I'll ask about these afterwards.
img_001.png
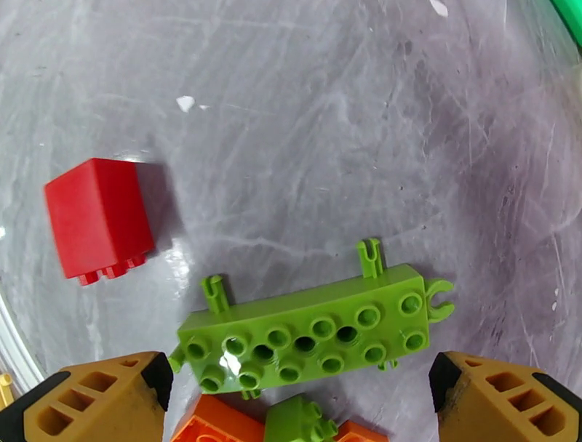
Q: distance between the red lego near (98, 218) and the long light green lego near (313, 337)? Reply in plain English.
Straight-line distance, the red lego near (98, 218) to the long light green lego near (313, 337): 0.086 meters.
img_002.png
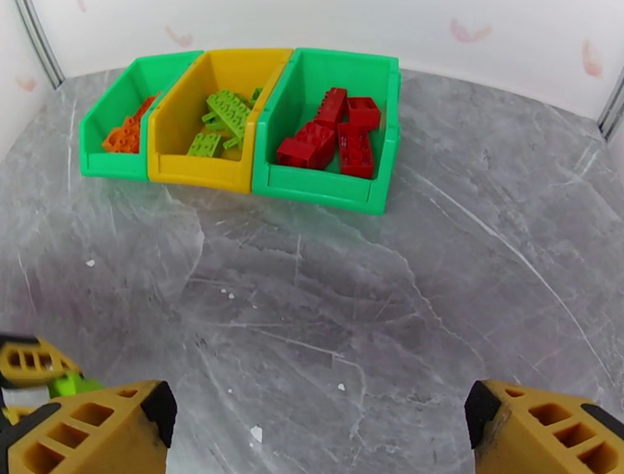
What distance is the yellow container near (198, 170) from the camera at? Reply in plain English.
The yellow container near (198, 170) has a depth from the camera of 0.317 meters.
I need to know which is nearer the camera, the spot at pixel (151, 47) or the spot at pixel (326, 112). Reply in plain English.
Between the spot at pixel (151, 47) and the spot at pixel (326, 112), the one more in the foreground is the spot at pixel (326, 112).
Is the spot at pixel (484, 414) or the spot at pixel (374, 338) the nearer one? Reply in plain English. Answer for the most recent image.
Between the spot at pixel (484, 414) and the spot at pixel (374, 338), the lens is nearest to the spot at pixel (484, 414).
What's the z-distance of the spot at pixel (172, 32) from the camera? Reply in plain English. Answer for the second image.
Seen from the camera, the spot at pixel (172, 32) lies at a depth of 0.497 meters.
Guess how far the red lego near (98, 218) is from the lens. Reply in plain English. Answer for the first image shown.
The range from the camera to the red lego near (98, 218) is 0.088 meters.
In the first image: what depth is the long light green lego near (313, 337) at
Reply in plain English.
The camera is separated from the long light green lego near (313, 337) by 0.101 meters.
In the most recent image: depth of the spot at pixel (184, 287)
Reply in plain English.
Judging by eye, the spot at pixel (184, 287) is 0.299 meters from the camera.
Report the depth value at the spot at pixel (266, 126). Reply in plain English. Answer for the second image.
Looking through the camera, the spot at pixel (266, 126) is about 0.286 meters away.
